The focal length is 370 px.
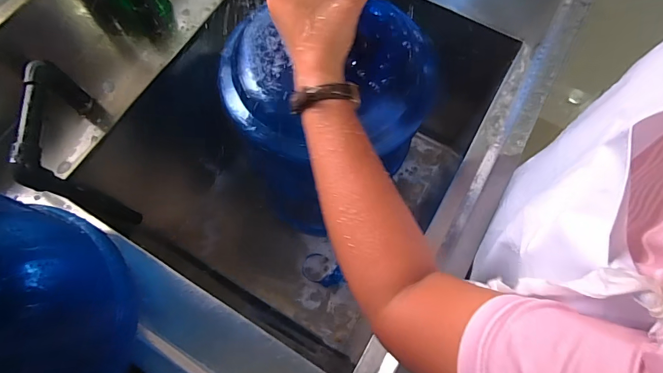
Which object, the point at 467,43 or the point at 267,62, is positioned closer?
the point at 267,62

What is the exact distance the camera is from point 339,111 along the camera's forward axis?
0.317 meters

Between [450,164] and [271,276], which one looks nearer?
[271,276]

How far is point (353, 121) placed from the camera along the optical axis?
0.319 meters

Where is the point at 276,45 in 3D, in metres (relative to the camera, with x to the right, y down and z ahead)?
(-0.059, -0.152, 0.397)

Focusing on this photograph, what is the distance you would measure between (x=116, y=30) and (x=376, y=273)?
529mm

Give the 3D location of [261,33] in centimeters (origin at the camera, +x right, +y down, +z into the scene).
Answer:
(-7.8, -17.1, 40.8)

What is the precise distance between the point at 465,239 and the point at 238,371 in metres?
0.296

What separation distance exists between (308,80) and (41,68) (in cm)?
32.9

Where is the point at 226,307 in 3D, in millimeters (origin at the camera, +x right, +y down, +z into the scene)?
(-118, 137, 415)

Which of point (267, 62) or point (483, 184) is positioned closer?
point (267, 62)

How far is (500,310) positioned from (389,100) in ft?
0.811

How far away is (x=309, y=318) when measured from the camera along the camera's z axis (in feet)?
2.409

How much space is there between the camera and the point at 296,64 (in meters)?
0.327

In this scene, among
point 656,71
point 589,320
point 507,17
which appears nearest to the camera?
point 589,320

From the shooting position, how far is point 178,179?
32.68 inches

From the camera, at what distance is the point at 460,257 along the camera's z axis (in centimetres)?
42.3

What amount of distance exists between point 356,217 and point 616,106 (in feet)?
0.671

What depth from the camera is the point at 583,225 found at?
0.203 metres

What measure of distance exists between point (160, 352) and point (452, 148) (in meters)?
0.705

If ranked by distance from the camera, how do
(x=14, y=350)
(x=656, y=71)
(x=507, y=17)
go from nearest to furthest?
(x=656, y=71) < (x=14, y=350) < (x=507, y=17)

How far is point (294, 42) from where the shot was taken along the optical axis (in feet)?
1.060

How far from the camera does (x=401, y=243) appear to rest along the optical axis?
300 millimetres
